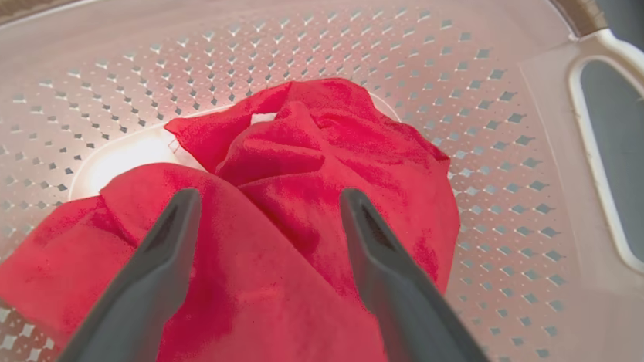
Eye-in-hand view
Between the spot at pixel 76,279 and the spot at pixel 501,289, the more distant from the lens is the spot at pixel 501,289.
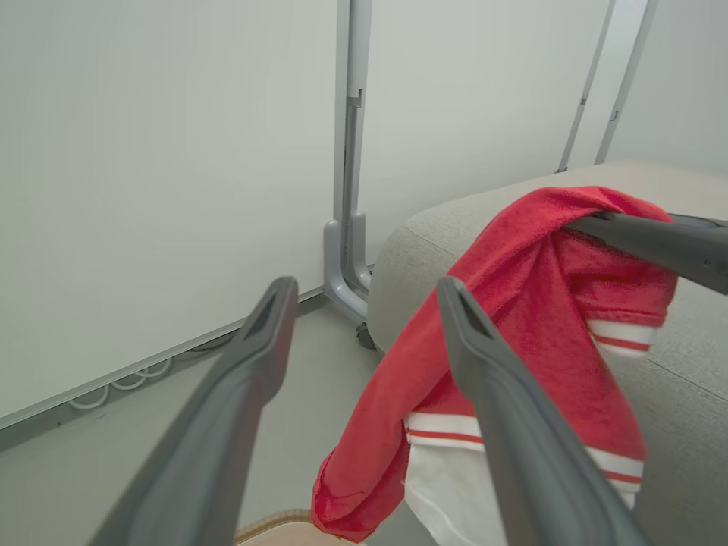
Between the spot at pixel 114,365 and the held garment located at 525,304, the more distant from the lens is the spot at pixel 114,365.
